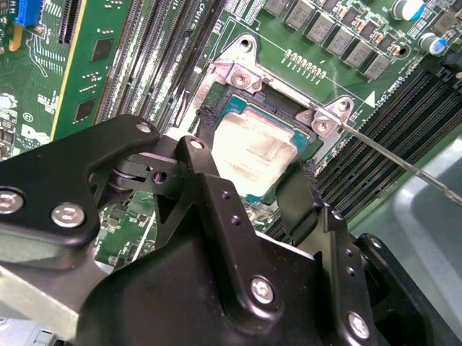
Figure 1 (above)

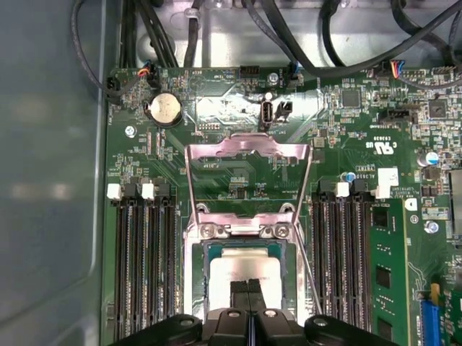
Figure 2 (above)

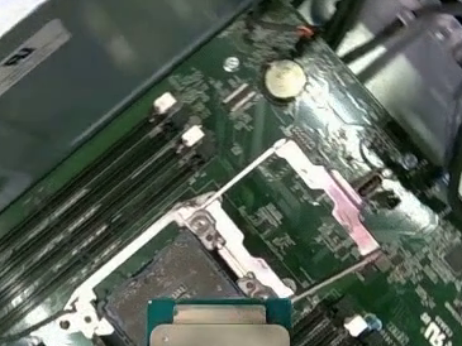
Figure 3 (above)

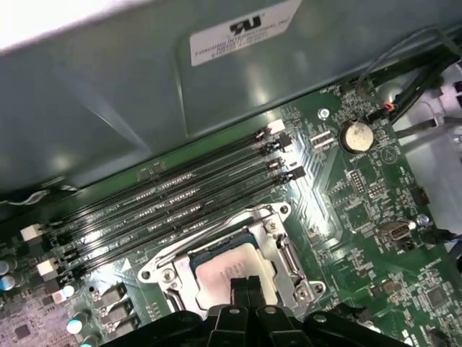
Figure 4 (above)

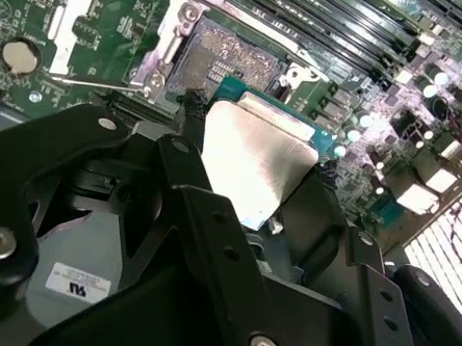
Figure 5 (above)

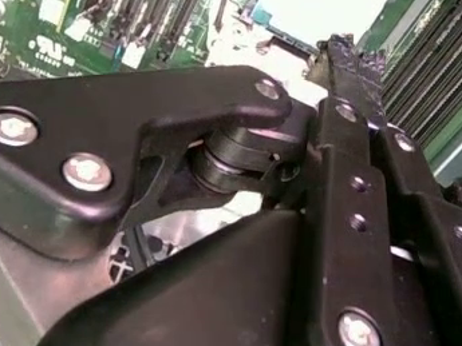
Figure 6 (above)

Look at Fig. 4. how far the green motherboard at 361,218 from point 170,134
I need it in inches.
about 5 inches
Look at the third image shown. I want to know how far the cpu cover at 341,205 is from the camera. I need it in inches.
about 10 inches
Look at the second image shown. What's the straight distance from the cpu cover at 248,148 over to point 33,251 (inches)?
about 5 inches
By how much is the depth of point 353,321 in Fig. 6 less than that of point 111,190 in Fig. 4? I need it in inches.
4 inches
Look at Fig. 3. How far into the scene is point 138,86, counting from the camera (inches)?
about 10 inches
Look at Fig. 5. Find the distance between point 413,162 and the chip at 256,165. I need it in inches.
about 7 inches
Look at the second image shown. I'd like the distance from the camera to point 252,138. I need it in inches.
about 7 inches
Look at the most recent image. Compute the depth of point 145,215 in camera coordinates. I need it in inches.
about 4 inches
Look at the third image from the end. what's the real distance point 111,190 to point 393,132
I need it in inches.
about 8 inches
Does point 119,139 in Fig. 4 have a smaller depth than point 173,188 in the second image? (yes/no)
yes
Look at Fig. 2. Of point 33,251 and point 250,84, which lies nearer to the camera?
point 33,251
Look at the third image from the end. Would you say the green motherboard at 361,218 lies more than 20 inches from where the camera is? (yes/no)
no
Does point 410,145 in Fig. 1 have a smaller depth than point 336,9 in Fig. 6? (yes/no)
yes
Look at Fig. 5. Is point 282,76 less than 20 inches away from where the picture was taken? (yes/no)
yes
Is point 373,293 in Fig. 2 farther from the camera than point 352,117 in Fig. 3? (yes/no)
no
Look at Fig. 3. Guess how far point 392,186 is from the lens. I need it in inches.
about 10 inches
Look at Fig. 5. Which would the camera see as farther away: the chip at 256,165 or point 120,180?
the chip at 256,165
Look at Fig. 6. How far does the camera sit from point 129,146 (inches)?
about 3 inches
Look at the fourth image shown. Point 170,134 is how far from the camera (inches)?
about 6 inches
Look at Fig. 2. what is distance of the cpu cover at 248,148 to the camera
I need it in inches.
about 7 inches
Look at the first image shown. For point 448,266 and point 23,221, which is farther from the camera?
point 448,266
